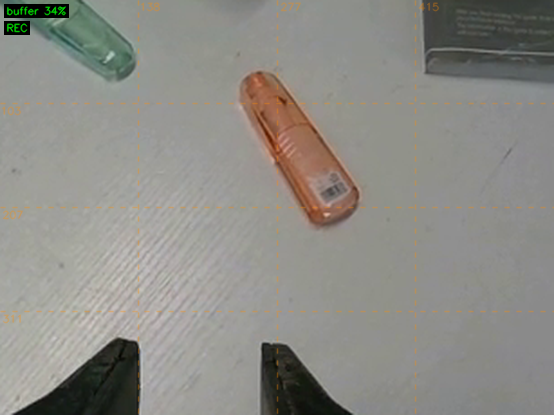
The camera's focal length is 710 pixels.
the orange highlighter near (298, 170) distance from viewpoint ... 35.0 centimeters
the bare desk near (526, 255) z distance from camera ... 36.4 centimeters
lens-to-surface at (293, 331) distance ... 33.5 centimeters
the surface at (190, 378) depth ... 32.1 centimeters
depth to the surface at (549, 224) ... 37.1 centimeters
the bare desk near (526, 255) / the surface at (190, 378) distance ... 17.9 centimeters
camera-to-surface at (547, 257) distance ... 36.5 centimeters
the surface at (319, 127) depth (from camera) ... 37.2 centimeters
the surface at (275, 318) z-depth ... 33.6 centimeters
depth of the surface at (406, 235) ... 35.9 centimeters
